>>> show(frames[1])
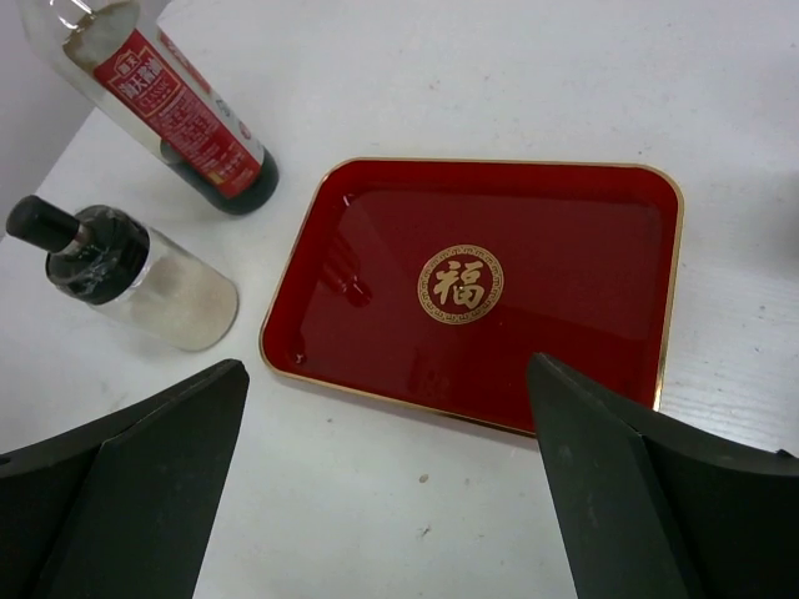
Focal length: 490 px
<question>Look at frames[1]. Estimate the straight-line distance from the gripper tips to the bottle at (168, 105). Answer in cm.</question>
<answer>26.0</answer>
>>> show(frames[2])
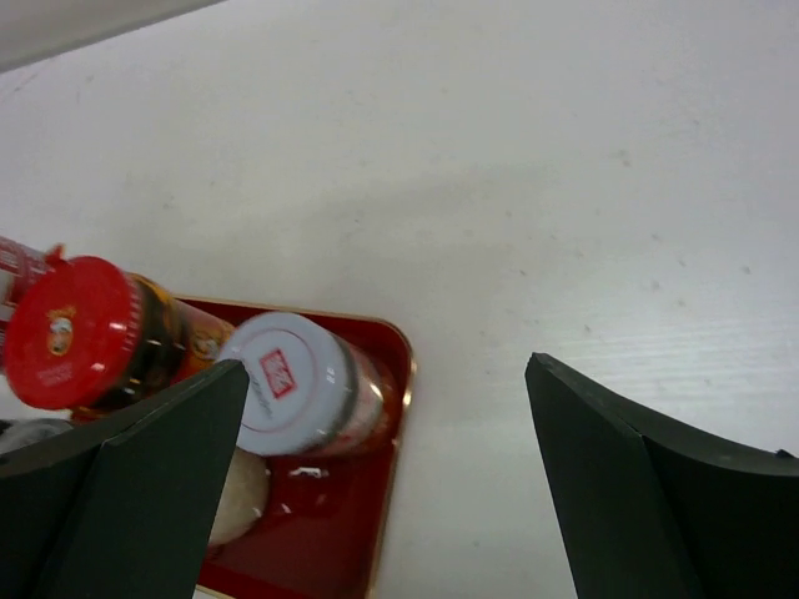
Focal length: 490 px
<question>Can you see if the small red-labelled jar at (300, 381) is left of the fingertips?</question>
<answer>yes</answer>
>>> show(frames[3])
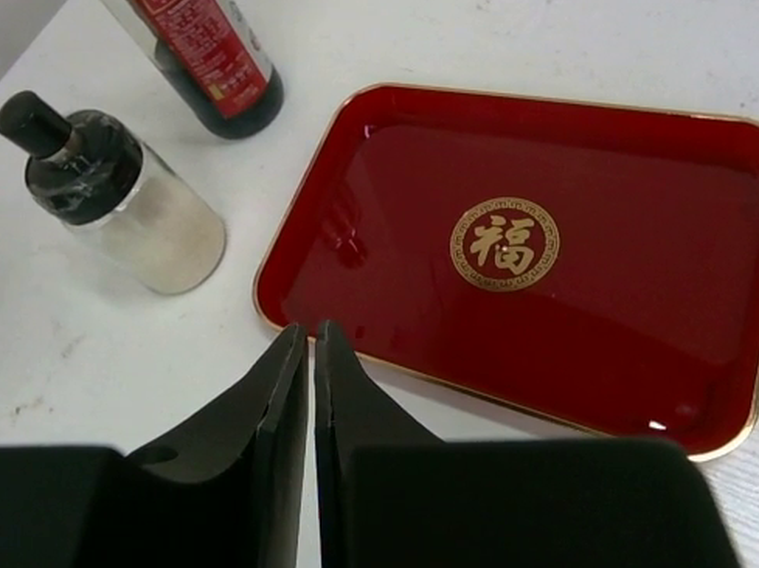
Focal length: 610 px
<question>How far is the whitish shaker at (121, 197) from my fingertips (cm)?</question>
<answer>19.6</answer>
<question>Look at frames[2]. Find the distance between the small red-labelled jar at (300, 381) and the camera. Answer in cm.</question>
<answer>20.6</answer>
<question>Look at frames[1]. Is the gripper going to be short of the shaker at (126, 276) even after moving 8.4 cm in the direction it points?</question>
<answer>yes</answer>
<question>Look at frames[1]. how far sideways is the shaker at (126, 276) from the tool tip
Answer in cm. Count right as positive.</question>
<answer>-15.6</answer>
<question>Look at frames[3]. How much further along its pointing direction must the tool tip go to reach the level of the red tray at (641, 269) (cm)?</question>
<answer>10.0</answer>
